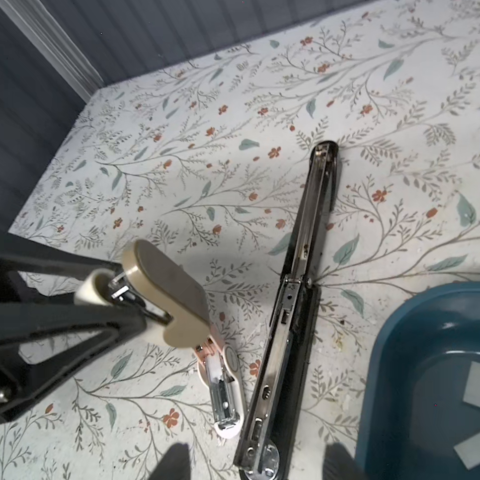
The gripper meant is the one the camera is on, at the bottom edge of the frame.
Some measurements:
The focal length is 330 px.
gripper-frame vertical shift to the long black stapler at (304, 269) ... down 3.7 centimetres
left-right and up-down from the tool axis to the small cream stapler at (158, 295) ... left 4.5 centimetres; up 0.7 centimetres
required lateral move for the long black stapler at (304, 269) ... right
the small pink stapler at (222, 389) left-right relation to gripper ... left
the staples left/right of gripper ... right
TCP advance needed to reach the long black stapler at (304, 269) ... 18.6 centimetres
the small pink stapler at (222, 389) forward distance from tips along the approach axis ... 13.9 centimetres
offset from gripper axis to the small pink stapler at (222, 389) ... left 2.5 centimetres; down 11.4 centimetres
